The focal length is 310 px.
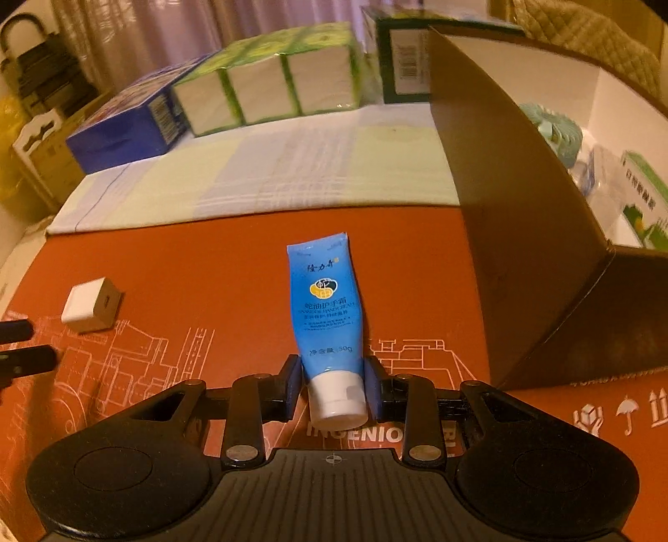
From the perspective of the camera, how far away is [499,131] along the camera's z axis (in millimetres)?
123

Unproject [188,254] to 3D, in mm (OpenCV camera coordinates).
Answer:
(-126, -30, 252)

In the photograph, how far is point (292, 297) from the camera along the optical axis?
0.171 metres

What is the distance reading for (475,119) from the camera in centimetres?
15.8

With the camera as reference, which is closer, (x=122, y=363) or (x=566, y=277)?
(x=566, y=277)

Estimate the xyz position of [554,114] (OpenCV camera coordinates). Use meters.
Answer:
(0.182, -0.144, 0.179)

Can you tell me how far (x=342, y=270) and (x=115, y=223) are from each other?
297 mm

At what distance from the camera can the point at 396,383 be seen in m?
0.099

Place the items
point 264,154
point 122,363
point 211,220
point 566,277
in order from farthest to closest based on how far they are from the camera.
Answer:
point 264,154 → point 211,220 → point 122,363 → point 566,277

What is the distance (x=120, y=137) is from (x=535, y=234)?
1.719 ft

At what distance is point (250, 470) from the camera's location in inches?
2.12

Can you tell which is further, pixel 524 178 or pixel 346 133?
pixel 346 133

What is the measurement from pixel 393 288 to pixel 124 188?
0.391 meters

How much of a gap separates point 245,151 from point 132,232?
16.2 cm

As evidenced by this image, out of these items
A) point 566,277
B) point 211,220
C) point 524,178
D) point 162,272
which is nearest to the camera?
point 566,277

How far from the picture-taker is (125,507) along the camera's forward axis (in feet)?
0.114

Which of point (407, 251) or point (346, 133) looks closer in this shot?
point (407, 251)

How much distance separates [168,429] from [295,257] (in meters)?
0.157

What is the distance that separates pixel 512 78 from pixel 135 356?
0.480 meters

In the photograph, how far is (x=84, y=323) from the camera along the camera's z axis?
20.4cm

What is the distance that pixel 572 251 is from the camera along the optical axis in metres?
0.073

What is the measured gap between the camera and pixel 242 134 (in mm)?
365

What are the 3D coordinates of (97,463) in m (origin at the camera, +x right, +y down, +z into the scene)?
(-0.048, 0.036, 0.043)
